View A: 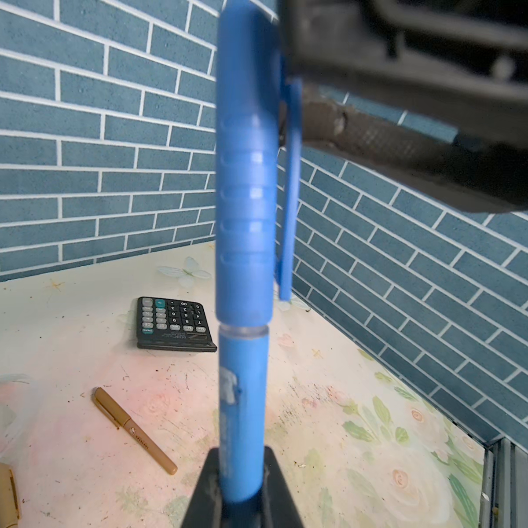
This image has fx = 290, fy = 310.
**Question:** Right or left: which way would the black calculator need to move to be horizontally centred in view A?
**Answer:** right

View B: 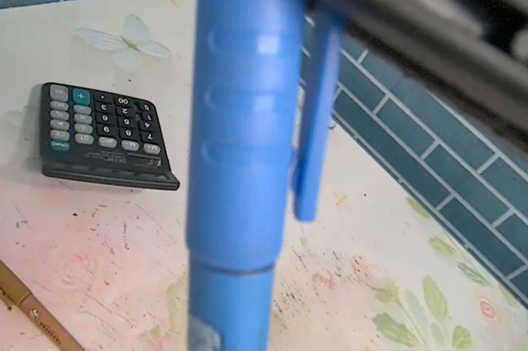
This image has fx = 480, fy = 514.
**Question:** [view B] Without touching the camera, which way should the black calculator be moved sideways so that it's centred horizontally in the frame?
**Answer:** right

